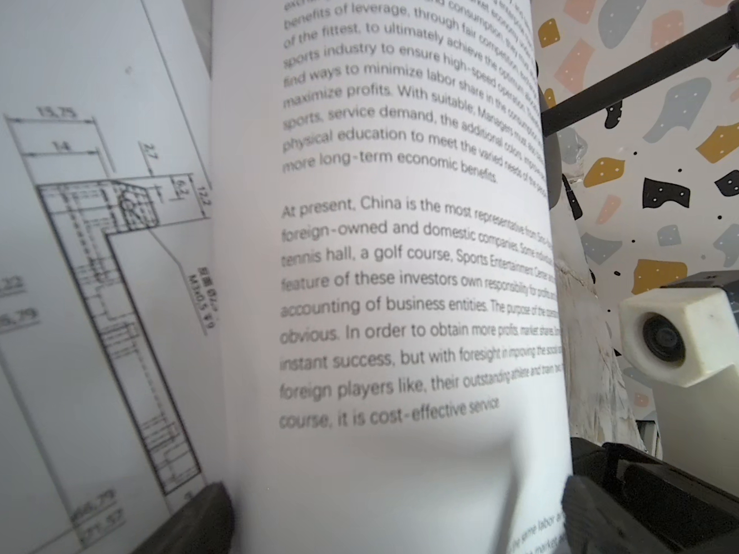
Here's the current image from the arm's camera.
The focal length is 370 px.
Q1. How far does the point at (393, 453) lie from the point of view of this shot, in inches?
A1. Approximately 3.2 in.

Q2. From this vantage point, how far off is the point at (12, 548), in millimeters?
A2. Around 72 mm.

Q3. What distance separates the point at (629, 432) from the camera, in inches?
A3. About 14.5 in.

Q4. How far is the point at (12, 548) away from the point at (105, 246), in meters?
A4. About 0.057 m, straight-line.

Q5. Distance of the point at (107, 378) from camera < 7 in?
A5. yes

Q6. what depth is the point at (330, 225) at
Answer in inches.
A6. 3.4 in from the camera.

